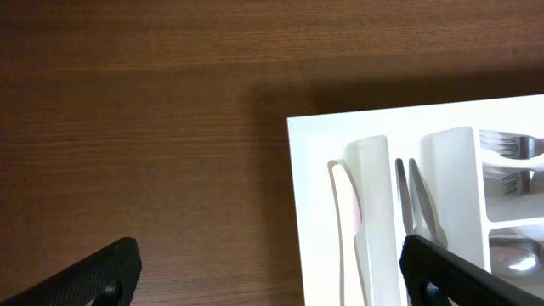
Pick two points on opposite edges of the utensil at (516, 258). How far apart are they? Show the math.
True span ≈ 4.7 cm
Edges: (516, 236), (516, 278)
Apparent span = 278 - 236 = 42 px
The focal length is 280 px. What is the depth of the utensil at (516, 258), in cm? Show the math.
Distance = focal length × true span / apparent span = 280 × 4.7 / 42 = 31.3 cm
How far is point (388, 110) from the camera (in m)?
0.25
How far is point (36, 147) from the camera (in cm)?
29.5
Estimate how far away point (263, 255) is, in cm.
30.2
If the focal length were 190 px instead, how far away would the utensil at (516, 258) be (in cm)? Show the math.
Distance = focal length × true span / apparent span = 190 × 4.7 / 42 = 21.3 cm
